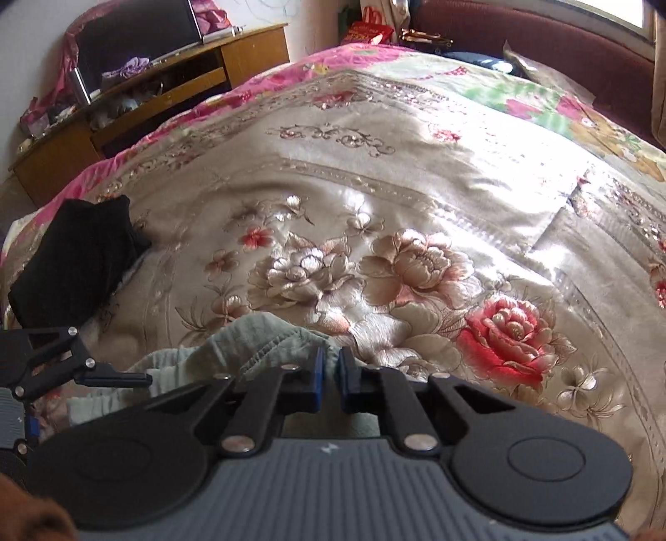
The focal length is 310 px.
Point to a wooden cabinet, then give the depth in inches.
(x=167, y=92), 37.9 inches

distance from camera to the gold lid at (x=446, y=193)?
I can't spot any gold lid.

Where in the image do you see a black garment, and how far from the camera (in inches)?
(x=79, y=258), 12.2 inches

